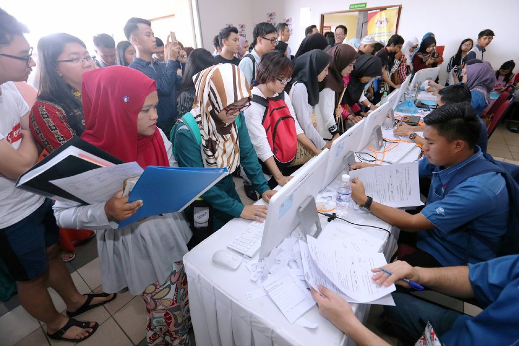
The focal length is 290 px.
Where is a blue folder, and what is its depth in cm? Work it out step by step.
Pixel: (170, 190)
Edge pixels: (119, 222), (226, 168)
Span in the image = sqrt((226 - 119)^2 + (222 - 168)^2) = 120 px
True span ≈ 35.0 cm
Distance from the camera = focal length * true span / span in the image = 290 * 35.0 / 120 = 84.6 cm
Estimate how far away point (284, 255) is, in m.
0.929
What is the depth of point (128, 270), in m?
0.980
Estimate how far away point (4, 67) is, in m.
0.933
